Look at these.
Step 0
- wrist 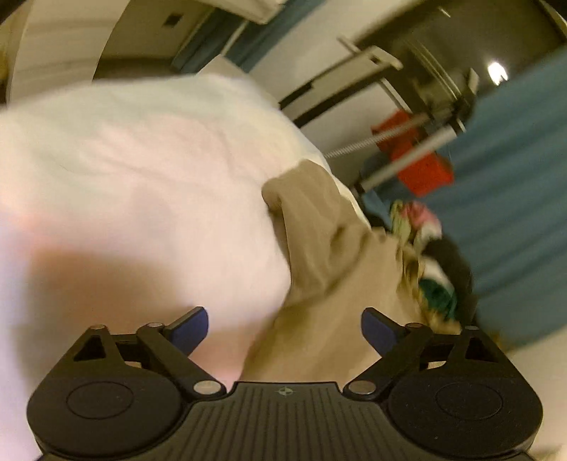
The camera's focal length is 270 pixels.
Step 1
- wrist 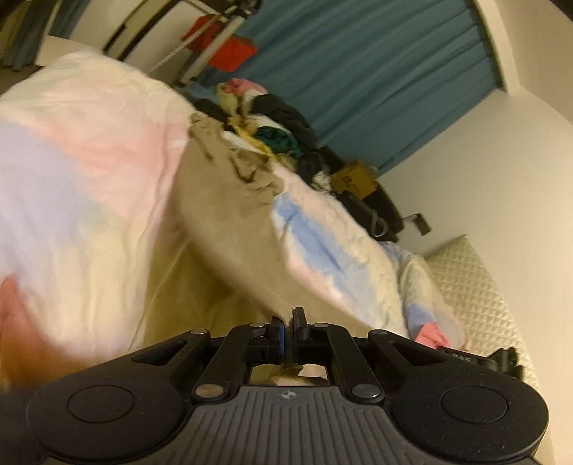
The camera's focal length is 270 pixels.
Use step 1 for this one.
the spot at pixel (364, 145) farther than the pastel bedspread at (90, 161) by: 1.65 metres
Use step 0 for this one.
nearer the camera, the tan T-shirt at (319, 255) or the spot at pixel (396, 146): the tan T-shirt at (319, 255)
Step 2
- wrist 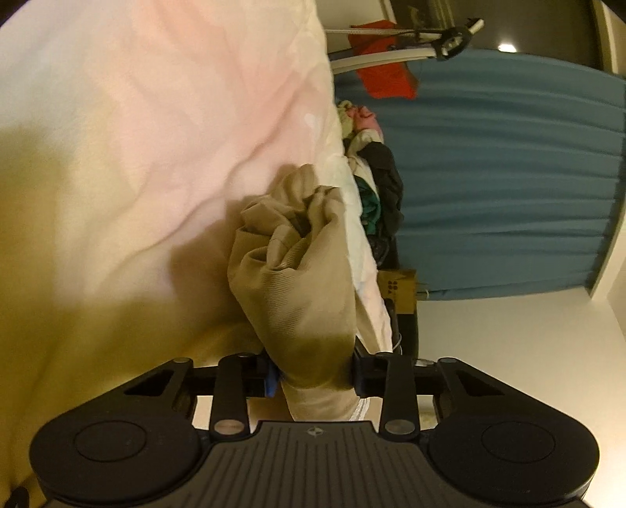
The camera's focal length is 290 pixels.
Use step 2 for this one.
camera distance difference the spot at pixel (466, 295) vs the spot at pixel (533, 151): 0.74 metres
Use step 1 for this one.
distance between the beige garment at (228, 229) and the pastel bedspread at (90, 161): 0.25 metres
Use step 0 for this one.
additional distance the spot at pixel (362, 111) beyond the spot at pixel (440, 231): 0.22 metres
